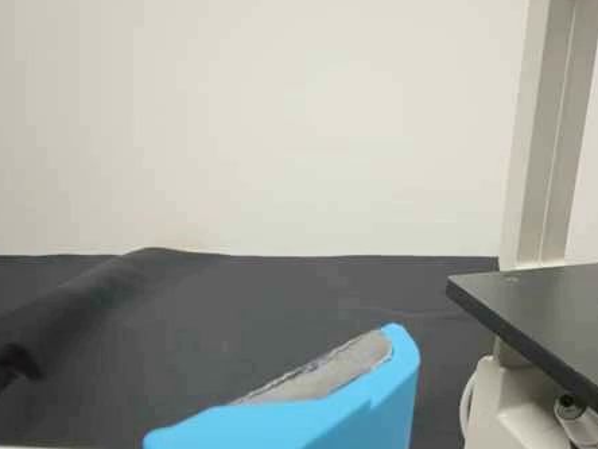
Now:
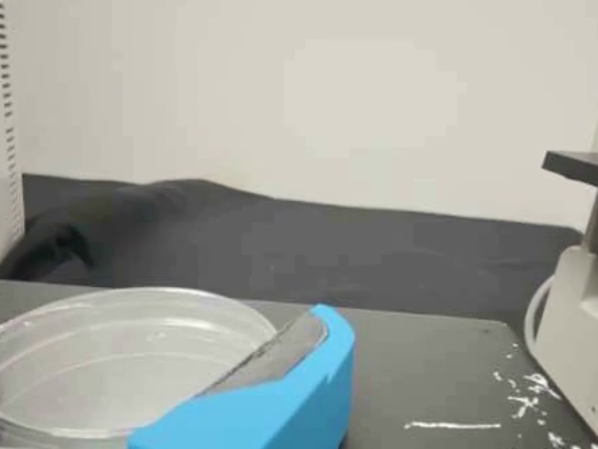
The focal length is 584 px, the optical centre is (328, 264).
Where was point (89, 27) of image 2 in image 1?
[36, 197]
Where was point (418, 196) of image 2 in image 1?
hidden
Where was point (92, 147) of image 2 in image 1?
hidden
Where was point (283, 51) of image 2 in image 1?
[223, 201]
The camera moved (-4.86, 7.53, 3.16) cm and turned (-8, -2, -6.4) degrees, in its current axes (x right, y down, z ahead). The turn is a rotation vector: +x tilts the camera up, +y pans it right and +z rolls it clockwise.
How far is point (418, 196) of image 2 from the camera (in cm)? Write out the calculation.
In image 1: hidden, so can't triangulate
Depth by eye ≈ 93.7 cm
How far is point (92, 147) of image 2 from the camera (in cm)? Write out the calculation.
In image 1: hidden, so can't triangulate
Depth by eye ≈ 98.2 cm
